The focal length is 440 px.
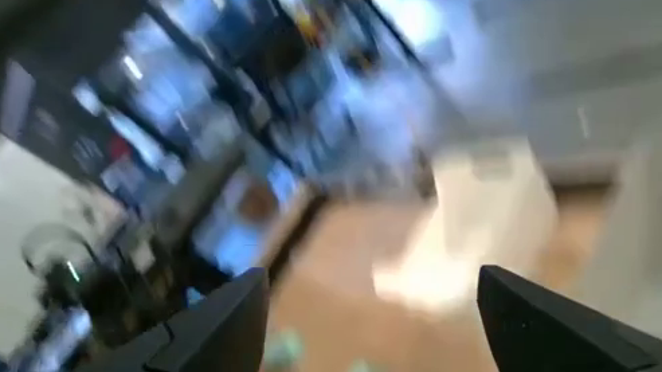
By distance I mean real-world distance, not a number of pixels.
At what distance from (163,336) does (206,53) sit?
114.92 inches

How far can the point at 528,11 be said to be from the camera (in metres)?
2.860

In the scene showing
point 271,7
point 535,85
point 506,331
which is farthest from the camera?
point 271,7

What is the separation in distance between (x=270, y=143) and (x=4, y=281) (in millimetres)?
1759

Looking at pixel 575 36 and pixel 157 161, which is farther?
pixel 157 161

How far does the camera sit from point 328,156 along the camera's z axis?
322.9 cm

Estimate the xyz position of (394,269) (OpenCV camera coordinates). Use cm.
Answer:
(7.4, 9.8, 50.4)

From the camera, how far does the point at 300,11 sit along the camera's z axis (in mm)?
2954

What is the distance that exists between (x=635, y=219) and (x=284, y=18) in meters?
2.852

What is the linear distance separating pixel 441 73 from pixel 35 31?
8.381 feet

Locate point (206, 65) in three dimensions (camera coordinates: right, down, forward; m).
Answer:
(-0.783, -0.756, 2.786)

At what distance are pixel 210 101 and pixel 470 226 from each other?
2.521 metres

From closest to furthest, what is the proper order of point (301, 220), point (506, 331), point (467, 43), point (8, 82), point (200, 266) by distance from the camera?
point (506, 331)
point (301, 220)
point (200, 266)
point (8, 82)
point (467, 43)

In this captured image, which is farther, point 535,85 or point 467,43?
point 467,43

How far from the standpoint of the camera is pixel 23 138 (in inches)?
96.69

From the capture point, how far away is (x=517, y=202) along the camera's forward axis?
421mm

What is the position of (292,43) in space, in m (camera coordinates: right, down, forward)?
(-0.256, -0.939, 2.940)

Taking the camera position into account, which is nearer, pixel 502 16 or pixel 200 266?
pixel 200 266

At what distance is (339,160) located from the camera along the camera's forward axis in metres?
3.126

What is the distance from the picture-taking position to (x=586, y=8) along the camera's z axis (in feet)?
7.828

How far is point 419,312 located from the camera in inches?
20.63

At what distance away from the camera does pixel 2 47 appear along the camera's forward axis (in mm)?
2403

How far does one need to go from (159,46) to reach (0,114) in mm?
934
